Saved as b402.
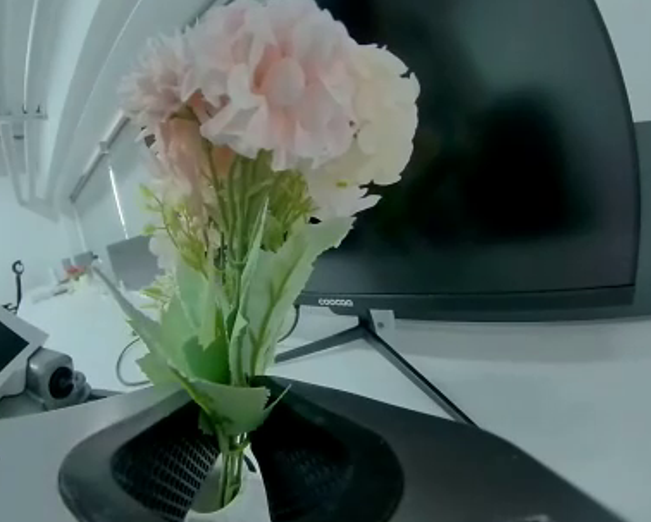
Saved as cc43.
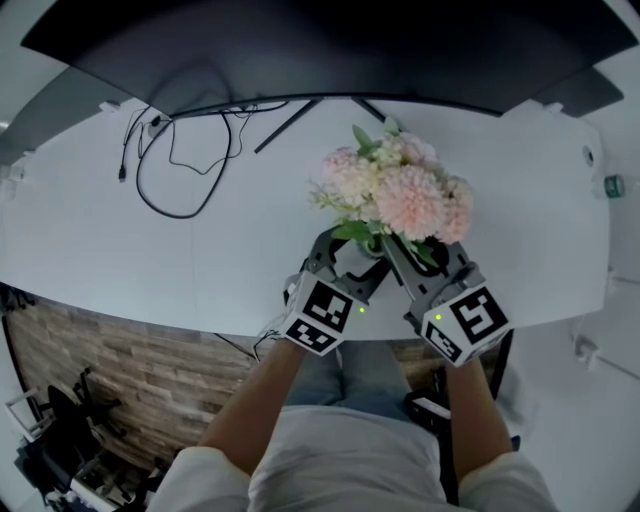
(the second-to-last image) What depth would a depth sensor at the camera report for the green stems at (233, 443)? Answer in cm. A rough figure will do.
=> 9 cm
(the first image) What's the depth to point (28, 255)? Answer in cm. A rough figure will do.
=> 169 cm
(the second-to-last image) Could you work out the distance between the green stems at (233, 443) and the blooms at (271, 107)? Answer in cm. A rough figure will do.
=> 12 cm
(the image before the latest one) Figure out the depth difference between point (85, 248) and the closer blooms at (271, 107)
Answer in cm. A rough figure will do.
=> 198 cm
